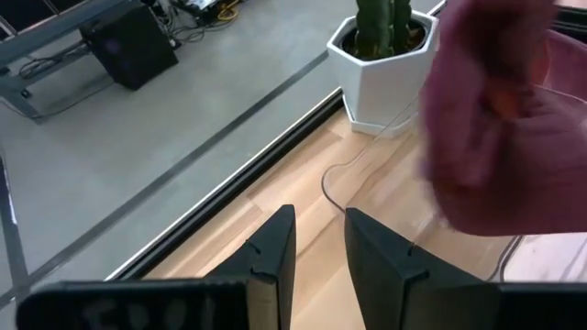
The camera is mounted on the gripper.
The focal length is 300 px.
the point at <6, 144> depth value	2.54 m
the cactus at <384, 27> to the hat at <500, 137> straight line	0.23 m
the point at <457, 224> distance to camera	0.21 m
